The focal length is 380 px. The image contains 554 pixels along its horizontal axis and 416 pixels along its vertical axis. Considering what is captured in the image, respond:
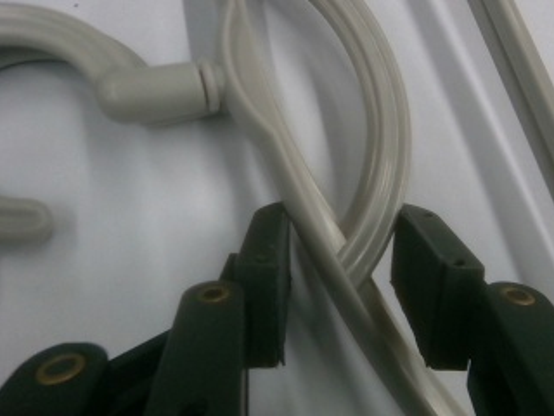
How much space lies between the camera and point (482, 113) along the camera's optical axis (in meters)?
0.144

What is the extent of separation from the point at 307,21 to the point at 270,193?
75mm

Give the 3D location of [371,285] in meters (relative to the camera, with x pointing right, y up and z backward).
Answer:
(0.023, -0.019, -0.090)

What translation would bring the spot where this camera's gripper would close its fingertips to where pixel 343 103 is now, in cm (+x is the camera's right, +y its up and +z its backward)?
(0.6, 4.4, -2.0)

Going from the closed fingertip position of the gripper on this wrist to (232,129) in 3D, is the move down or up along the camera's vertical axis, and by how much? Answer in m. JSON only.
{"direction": "up", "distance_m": 0.031}

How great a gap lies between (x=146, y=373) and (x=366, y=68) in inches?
3.41

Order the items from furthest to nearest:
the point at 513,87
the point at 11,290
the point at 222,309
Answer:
1. the point at 513,87
2. the point at 11,290
3. the point at 222,309

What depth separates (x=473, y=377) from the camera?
6.8 centimetres

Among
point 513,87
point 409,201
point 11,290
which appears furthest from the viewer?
point 513,87

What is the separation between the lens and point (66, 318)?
0.099m

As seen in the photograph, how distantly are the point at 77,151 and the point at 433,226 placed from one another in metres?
0.097

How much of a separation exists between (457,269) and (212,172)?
7.5 cm

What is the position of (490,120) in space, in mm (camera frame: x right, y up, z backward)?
(86, 35, -144)

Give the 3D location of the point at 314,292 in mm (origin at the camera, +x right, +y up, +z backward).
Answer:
(9, -21, -93)

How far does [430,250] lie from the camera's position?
74mm

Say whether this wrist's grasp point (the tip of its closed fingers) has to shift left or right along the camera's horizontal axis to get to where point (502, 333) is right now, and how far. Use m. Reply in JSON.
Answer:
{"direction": "right", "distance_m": 0.017}

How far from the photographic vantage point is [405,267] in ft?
0.280

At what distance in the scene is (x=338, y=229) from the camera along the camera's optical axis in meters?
0.090

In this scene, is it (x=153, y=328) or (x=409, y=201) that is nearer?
(x=153, y=328)

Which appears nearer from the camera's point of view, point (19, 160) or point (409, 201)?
point (19, 160)

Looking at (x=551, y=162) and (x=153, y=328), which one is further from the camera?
(x=551, y=162)

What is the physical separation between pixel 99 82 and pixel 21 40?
2.5 cm

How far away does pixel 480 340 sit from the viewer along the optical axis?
0.065 metres

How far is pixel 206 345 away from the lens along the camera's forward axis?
0.055m

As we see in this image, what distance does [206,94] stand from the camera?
9.2 centimetres

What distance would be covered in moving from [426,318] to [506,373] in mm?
20

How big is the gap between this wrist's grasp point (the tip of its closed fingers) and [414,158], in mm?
45
